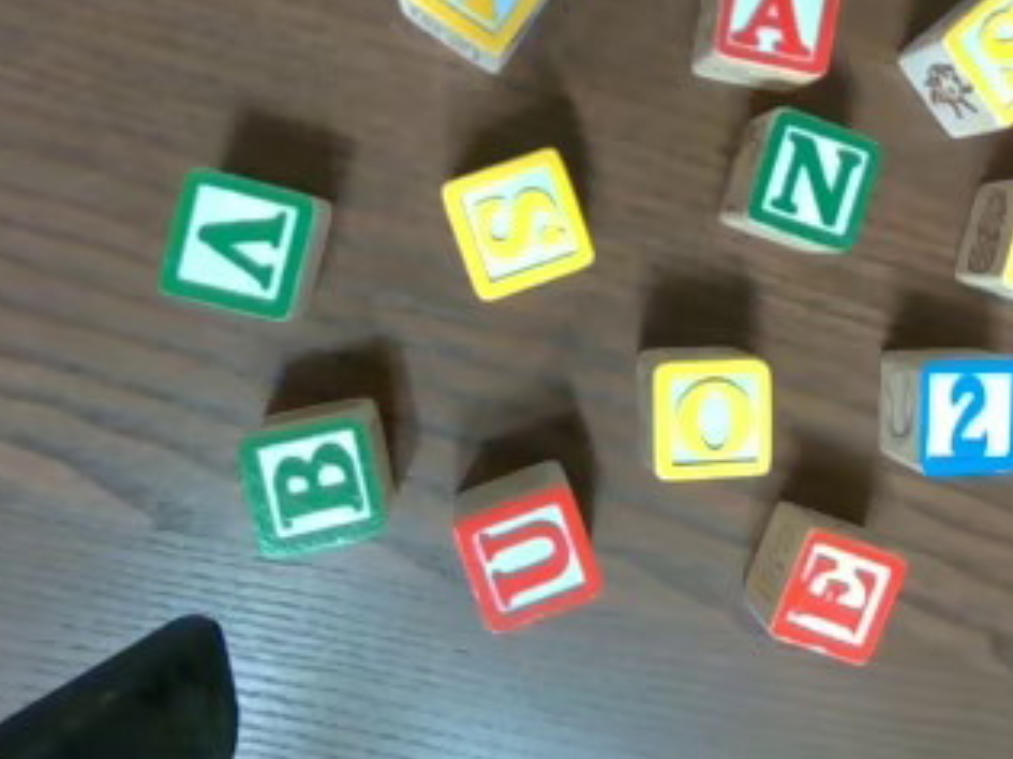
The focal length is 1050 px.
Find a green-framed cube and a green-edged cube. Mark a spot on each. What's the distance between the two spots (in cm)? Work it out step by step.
Green-framed cube: pixel (799, 194), depth ≈ 26.3 cm
Green-edged cube: pixel (242, 258), depth ≈ 24.2 cm
Difference across the image ≈ 13.3 cm
Depth difference = 26.3 - 24.2 = 2.1 cm
Straight-line distance = √(difference across the image² + depth difference²) = √(13.3² + 2.1²) = 13.5 cm
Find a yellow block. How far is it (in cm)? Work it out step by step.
Position in the image: (522, 229)
Opposite edges: (498, 164), (538, 283)
Size in pixels = √((538 - 498)² + (283 - 164)²) = 126 px
Physical size ≈ 3.0 cm
Distance = focal length × physical size / size in pixels = 1050 × 3.0 / 126 = 25.0 cm
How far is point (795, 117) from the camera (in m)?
0.262
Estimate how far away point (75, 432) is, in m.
0.266
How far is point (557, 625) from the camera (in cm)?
29.0
